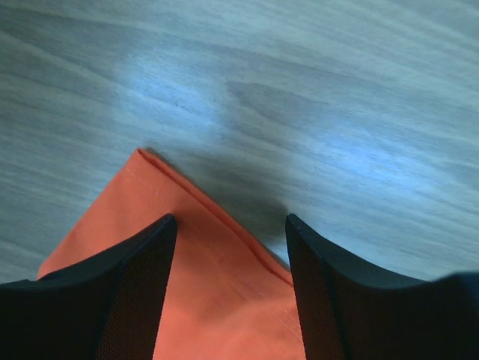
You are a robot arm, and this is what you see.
<question>my fingertips and the orange cloth at 217,300: how far apart?</question>
<answer>5.0 centimetres.</answer>
